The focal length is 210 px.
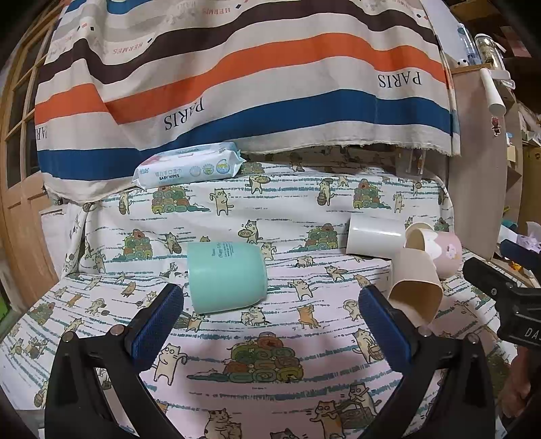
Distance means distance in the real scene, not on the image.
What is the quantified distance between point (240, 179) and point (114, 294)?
1.013 ft

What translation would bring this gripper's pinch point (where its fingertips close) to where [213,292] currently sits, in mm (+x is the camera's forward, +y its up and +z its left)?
(83, -38, 60)

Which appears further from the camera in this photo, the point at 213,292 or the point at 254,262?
the point at 254,262

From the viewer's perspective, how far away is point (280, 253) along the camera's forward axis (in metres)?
0.41

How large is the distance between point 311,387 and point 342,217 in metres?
0.34

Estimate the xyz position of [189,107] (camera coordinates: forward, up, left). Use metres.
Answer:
(0.387, 0.263, 0.179)

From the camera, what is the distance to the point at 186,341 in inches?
7.64

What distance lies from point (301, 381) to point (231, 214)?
0.983 ft

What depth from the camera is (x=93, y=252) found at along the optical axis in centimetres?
32.7

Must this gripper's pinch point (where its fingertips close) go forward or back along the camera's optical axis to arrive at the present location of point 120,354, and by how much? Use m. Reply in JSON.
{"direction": "back", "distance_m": 0.081}

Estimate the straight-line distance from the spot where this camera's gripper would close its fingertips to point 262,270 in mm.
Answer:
108

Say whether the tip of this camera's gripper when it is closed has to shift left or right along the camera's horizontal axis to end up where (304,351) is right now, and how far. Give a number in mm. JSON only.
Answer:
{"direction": "right", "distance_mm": 36}

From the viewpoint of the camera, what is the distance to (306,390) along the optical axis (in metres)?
0.14

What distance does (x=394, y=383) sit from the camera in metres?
0.12

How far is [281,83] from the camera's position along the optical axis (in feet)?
1.14

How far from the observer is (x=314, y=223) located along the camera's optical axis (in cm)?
40.9

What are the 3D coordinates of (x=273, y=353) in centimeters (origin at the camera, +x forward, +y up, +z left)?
(18.6, -13.1, -0.4)

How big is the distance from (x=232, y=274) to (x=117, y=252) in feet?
1.05

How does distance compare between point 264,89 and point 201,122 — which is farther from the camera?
point 201,122

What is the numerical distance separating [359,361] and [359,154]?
1.773 ft

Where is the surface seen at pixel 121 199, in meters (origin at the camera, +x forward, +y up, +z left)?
(0.333, 0.052, 0.291)

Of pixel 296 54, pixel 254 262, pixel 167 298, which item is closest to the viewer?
pixel 167 298

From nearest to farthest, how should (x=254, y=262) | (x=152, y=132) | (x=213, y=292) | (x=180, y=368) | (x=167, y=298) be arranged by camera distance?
1. (x=167, y=298)
2. (x=180, y=368)
3. (x=213, y=292)
4. (x=254, y=262)
5. (x=152, y=132)

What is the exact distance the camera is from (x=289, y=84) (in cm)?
34.6

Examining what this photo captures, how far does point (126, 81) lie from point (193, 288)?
1.417 feet

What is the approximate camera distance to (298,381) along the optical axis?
0.493ft

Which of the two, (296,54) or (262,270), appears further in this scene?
(296,54)
